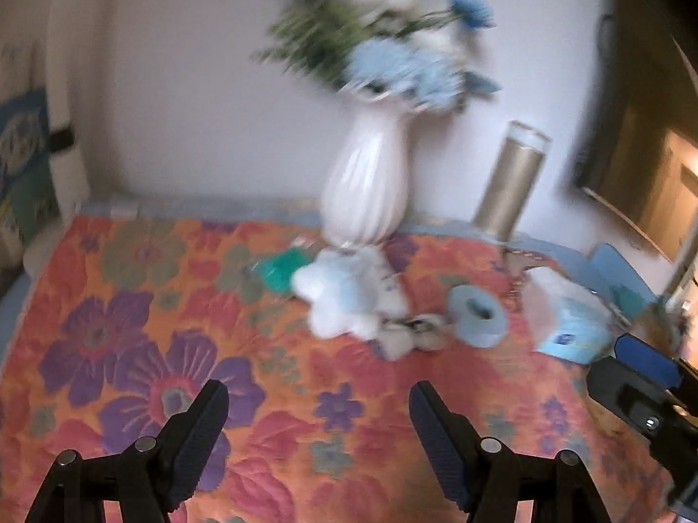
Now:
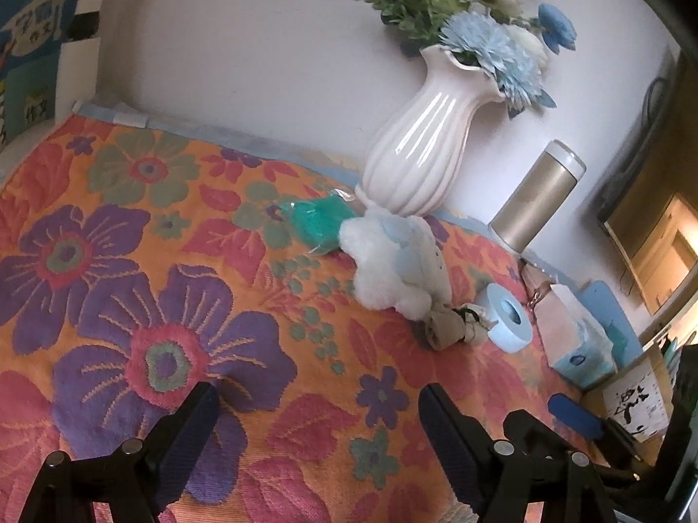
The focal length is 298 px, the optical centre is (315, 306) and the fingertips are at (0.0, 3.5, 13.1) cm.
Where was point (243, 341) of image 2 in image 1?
[226, 379]
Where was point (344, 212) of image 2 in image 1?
[297, 262]
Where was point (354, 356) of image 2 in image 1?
[314, 378]
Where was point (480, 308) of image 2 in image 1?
[433, 317]
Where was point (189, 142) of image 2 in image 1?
[175, 222]
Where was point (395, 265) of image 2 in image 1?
[341, 299]
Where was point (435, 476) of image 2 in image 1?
[391, 469]
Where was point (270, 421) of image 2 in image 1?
[247, 433]
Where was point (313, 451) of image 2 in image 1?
[279, 453]
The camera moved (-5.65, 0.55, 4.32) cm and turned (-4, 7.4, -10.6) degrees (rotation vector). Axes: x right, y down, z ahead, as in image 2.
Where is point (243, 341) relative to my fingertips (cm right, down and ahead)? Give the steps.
In image 1: (226, 379)
Lens distortion: too large to triangulate
Depth ≈ 14.0 cm
Right of the camera = (x - centre x) × depth / focal length = (243 - 315) × 14.0 / 298 = -3.4 cm
Down from the camera = (y - centre y) × depth / focal length = (341 - 306) × 14.0 / 298 = 1.6 cm
Offset = (right, down, depth) - fingertips = (-3.4, 1.6, 14.0) - (0.0, 3.5, 13.1) = (-3.4, -1.9, 0.9) cm
Between the fingers? maybe
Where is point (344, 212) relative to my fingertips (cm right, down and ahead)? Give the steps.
In image 1: (297, 262)
Lens distortion: small
Without the rotation = (297, 262) rotated by (4, -7.4, 10.6) degrees = (268, 234)
Shift in x = 268 - 344 = -76 px
Pixels from centre = 268 - 315 = -47 px
Depth = (focal length × move right - pixels from centre × move ahead) / shift = (298 × (-5.65) - (-47) × 4.32) / (-76) = (-1683.7 - (-203.04)) / (-76) = -1480.66 / (-76) = 19.5 cm
Right of the camera ≈ 1.9 cm
Down from the camera ≈ -6.4 cm
Offset = (right, down, depth) - fingertips = (1.9, -6.4, 19.5) - (0.0, 3.5, 13.1) = (1.9, -9.9, 6.4) cm
Between the fingers? no
